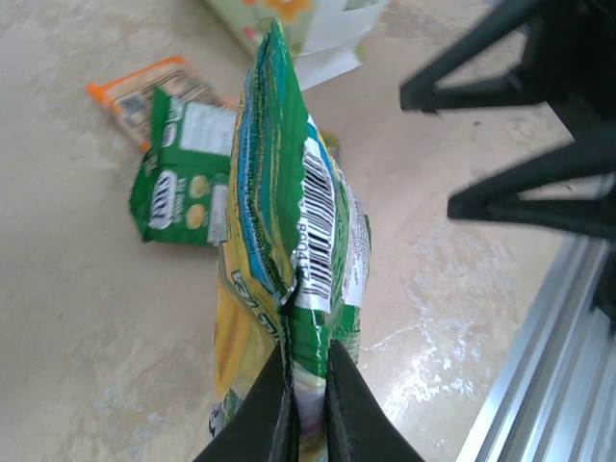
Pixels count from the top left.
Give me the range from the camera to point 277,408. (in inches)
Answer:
2.5 in.
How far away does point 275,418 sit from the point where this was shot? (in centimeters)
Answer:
6.1 cm.
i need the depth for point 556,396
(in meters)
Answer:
0.339 m.
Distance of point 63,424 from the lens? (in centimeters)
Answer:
22.2 cm.
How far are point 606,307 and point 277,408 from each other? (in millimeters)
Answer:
469 mm.
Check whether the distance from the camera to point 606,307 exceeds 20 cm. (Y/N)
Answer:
Y.
